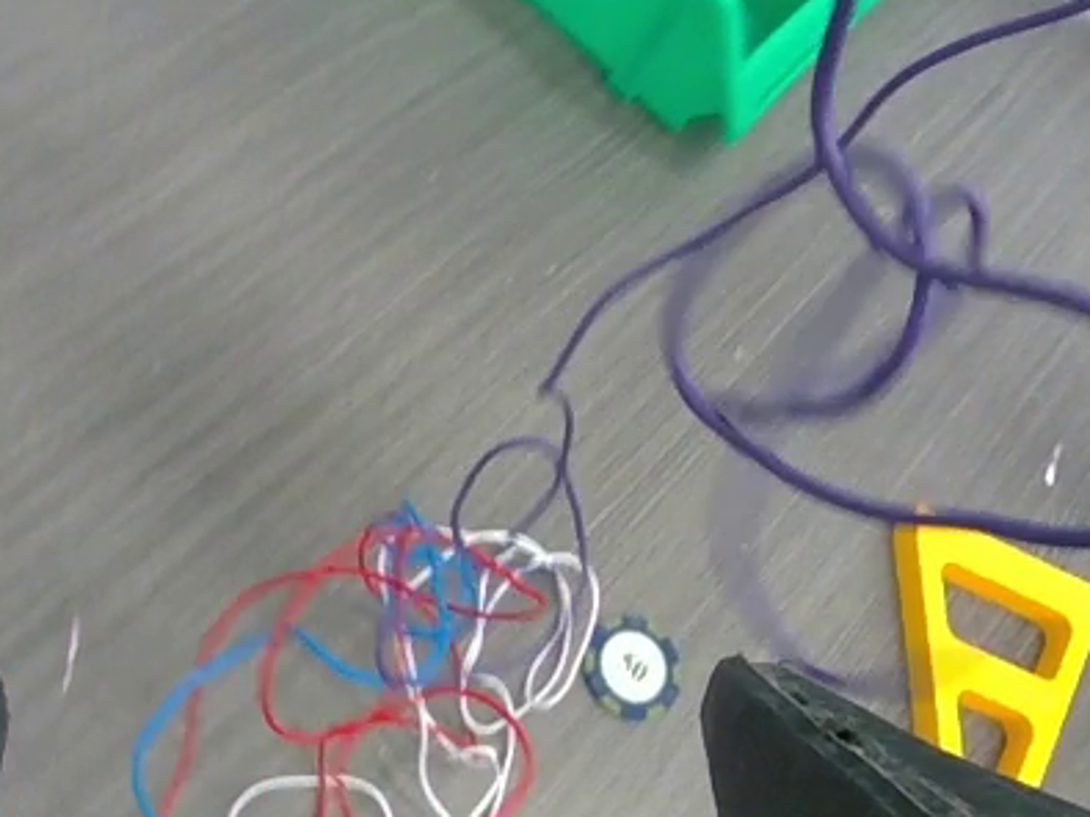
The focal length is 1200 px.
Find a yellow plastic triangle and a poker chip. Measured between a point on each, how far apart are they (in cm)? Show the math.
Yellow plastic triangle: at (950, 558), depth ≈ 49.6 cm
Poker chip: at (633, 658), depth ≈ 45.1 cm
Offset across the image ≈ 14.6 cm
Depth offset = 49.6 − 45.1 = 4.5 cm
Straight-line distance = √(offset across the image² + depth offset²) = √(14.6² + 4.5²) = 15.3 cm
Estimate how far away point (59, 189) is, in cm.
45.6
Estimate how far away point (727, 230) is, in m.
0.546
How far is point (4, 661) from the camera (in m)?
0.389
